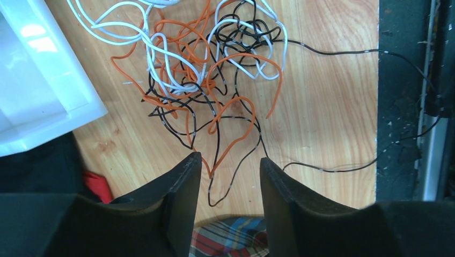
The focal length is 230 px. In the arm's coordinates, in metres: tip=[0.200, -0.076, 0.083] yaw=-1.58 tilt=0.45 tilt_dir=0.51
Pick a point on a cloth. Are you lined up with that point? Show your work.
Cloth: pixel (233, 237)
Spot straight below the gripper: (250, 116)
Error right in the picture ≈ -0.011 m
Error up in the picture ≈ -0.148 m
Picture right, in the arm's axes = (cos(yaw), sin(yaw)) = (cos(-1.58), sin(-1.58)) = (-0.009, -1.000)
Picture up, in the arm's axes = (-sin(yaw), cos(yaw)) = (1.000, -0.009)
Move = error right · picture right + error up · picture up = -0.011 · (-0.009, -1.000) + (-0.148) · (1.000, -0.009) = (-0.148, 0.012) m
New position = tip + move = (0.200, -0.076) + (-0.148, 0.012) = (0.052, -0.064) m
Distance to move = √((-0.148)² + 0.012²) = 0.148 m
Lined up (within 0.02 m)? 0.148 ≥ 0.02, so no
